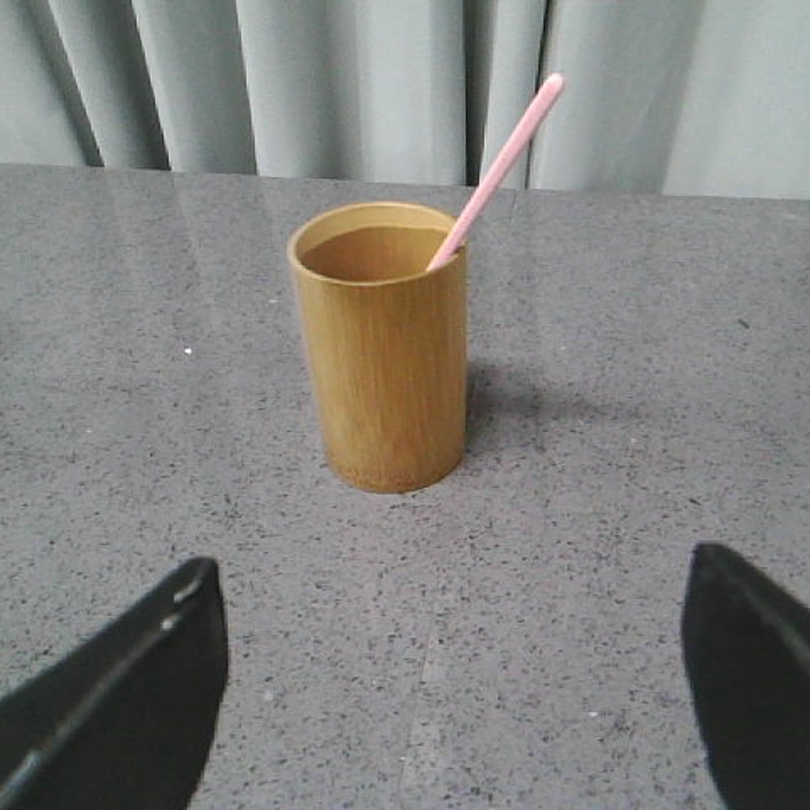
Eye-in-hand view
How far is the bamboo holder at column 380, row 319 displaced sideways from the gripper fingers in centimeters?
Answer:
left 3.6
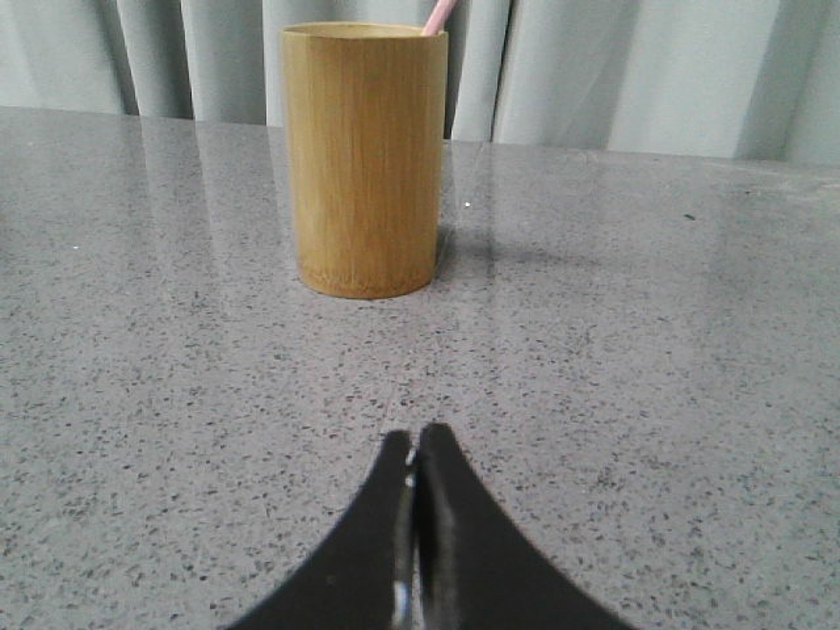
How far is the bamboo holder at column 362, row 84 displaced sideways from the gripper fingers in centimeters?
Answer:
left 2.8
